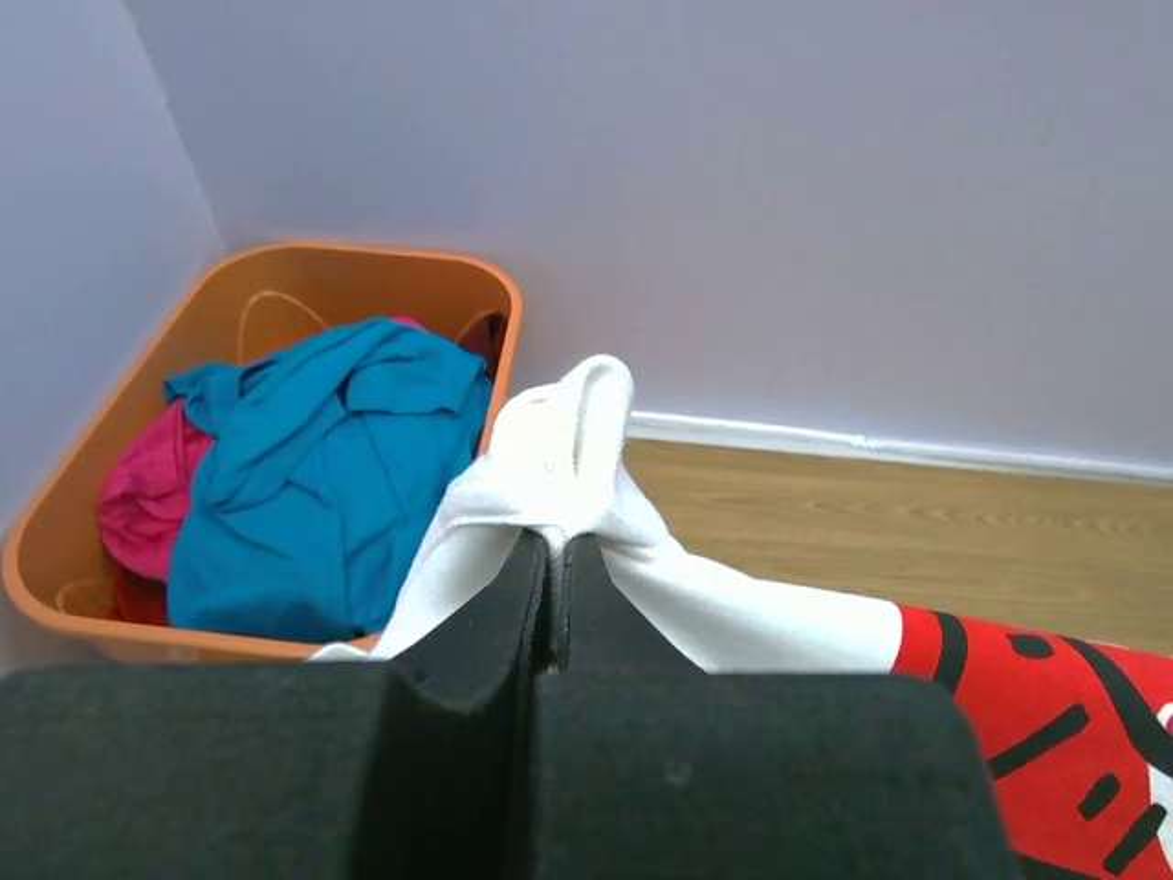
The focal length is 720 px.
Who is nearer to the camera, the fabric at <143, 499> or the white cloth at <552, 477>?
the white cloth
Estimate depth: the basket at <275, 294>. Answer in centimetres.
65.3 centimetres
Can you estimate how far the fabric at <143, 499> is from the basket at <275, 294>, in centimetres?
23.3 centimetres
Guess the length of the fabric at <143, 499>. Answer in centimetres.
12.9 centimetres
